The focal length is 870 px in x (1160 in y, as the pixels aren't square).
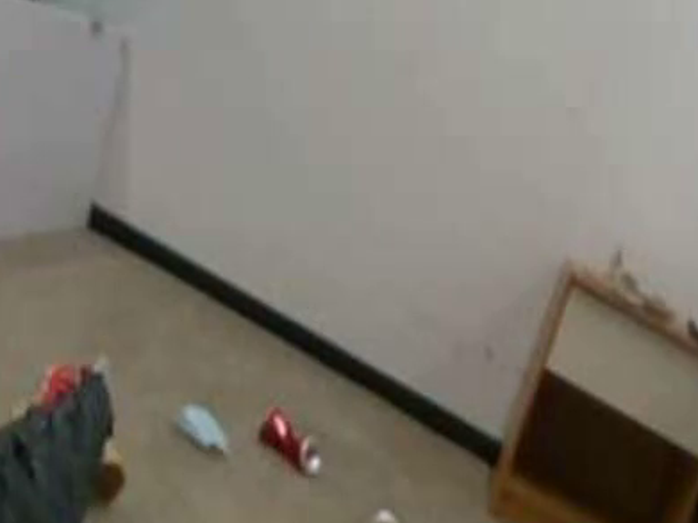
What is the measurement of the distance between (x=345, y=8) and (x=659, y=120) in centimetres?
79.0

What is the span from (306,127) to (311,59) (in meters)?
0.126

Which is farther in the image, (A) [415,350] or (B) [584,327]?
(A) [415,350]

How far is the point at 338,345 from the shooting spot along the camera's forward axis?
7.370 feet

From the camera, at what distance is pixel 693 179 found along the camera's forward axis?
6.750 ft

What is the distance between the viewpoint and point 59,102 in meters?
2.086

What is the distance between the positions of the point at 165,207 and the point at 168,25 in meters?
0.345

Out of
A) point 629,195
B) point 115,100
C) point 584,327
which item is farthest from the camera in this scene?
point 115,100

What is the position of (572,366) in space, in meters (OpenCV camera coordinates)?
(0.485, 0.173, 1.845)

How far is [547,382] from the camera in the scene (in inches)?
75.60

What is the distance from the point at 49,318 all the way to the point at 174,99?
2.357 feet

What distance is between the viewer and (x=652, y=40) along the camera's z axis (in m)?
2.061

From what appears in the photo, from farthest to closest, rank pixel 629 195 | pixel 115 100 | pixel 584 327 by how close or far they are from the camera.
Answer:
pixel 115 100, pixel 629 195, pixel 584 327

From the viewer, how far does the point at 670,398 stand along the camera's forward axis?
5.907 ft

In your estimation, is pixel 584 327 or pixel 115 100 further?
pixel 115 100

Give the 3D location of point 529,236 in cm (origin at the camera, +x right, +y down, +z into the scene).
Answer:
(45.0, -4.2, 215.1)

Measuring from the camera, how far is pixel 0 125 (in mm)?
1881

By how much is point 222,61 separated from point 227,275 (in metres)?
0.407

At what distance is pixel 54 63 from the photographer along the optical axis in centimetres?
202.0

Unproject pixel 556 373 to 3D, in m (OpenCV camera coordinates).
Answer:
(0.455, 0.186, 1.864)

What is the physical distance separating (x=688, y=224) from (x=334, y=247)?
0.870 metres

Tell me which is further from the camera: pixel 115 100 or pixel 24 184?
pixel 115 100

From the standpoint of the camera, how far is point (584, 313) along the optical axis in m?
1.839
